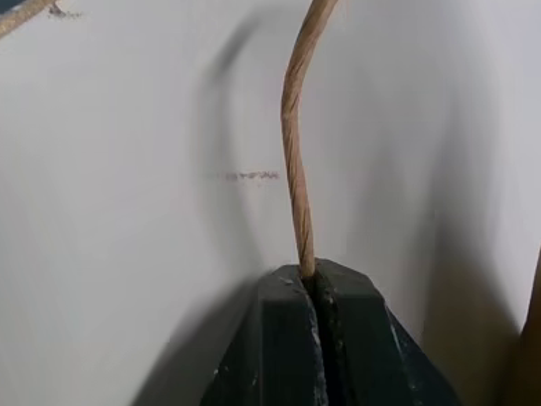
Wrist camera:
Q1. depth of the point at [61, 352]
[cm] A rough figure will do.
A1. 7 centimeters.

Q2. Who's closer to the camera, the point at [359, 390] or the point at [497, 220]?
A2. The point at [359, 390].

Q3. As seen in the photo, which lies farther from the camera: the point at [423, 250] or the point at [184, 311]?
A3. The point at [423, 250].

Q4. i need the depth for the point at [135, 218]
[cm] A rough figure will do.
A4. 8 centimeters.

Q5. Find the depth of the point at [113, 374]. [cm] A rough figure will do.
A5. 8 centimeters.

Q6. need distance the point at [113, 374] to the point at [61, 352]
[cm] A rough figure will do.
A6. 1 centimeter.

